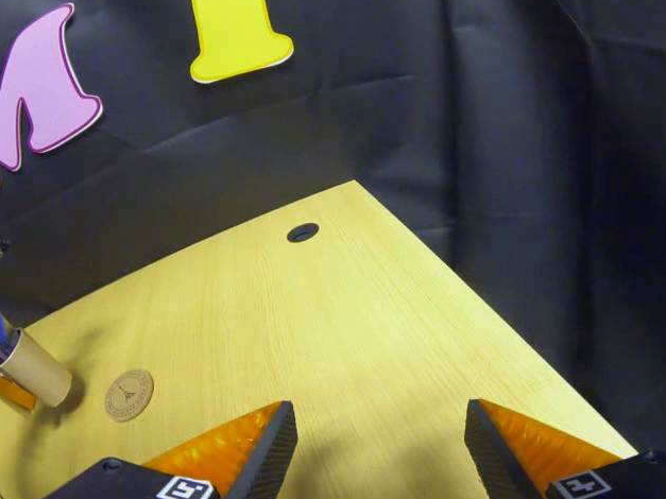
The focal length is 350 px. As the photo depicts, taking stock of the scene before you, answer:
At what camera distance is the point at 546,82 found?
366 mm

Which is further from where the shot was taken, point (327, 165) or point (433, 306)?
point (327, 165)

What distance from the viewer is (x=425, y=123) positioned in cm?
58.2

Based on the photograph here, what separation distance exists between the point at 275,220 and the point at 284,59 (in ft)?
1.056

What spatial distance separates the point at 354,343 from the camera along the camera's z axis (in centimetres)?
32.5

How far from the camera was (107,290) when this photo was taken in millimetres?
607

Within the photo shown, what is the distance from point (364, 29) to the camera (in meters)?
0.456

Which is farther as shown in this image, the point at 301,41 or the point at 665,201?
the point at 301,41

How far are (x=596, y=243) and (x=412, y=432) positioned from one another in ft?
1.446

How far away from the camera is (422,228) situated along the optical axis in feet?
2.266

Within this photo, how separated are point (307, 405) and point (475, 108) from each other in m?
0.532

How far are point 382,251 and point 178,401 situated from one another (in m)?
0.330

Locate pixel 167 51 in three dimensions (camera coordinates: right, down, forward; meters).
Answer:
(-0.265, -0.341, 0.393)

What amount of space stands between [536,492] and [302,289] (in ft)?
1.247

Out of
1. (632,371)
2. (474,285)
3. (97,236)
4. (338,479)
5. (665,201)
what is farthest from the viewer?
(474,285)

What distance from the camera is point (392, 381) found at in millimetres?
271

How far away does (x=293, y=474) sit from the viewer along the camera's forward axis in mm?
215

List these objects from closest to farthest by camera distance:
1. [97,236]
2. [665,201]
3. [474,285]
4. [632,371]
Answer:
[665,201] < [632,371] < [97,236] < [474,285]

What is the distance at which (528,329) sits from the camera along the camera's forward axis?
0.615 meters

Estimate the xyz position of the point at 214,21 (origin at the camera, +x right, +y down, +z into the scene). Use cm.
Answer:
(-19.5, -39.0, 38.5)

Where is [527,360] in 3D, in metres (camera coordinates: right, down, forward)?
(0.162, 0.107, 0.241)

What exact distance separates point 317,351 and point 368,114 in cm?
46.5
